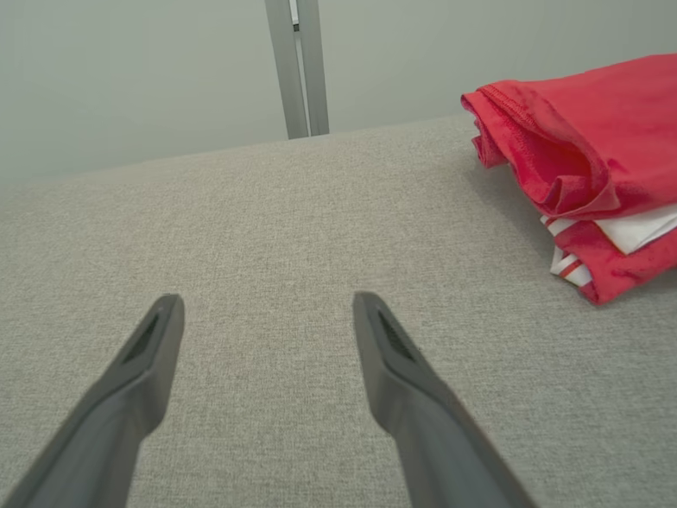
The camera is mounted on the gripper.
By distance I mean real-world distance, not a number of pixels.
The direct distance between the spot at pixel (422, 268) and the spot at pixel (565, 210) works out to 7.6 centimetres.
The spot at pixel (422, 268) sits 27.0 centimetres from the camera.
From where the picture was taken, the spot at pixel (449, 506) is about 6.4 centimetres away.
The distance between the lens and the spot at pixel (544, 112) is 26.0 centimetres.
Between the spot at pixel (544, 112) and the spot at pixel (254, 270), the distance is 18.8 centimetres.
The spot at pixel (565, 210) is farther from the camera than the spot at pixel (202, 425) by 4.6 centimetres.
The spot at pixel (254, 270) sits 27.7 centimetres from the camera.
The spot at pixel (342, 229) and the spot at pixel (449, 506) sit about 24.8 centimetres from each other.
